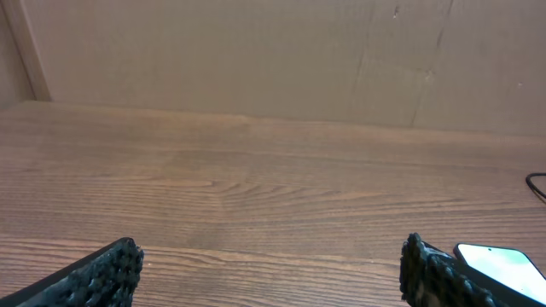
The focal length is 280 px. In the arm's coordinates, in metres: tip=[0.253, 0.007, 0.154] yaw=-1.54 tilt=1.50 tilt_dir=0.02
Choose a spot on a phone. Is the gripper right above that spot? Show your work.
Phone: at (501, 263)
Spot straight below the gripper: below the picture
Error right in the picture ≈ 0.260 m
Error up in the picture ≈ 0.133 m
Picture right, in the arm's axes = (cos(yaw), sin(yaw)) = (cos(-1.54), sin(-1.54)) = (0.031, -1.000)
Picture up, in the arm's axes = (-sin(yaw), cos(yaw)) = (1.000, 0.031)
Move = error right × picture right + error up × picture up = 0.260 × (0.031, -1.000) + 0.133 × (1.000, 0.031) = (0.141, -0.256) m
Goal = tip + move = (0.253, 0.007) + (0.141, -0.256) = (0.394, -0.249) m
Length of the move = √(0.141² + (-0.256)²) = 0.292 m
Lined up (within 0.02 m)? 0.292 ≥ 0.02, so no
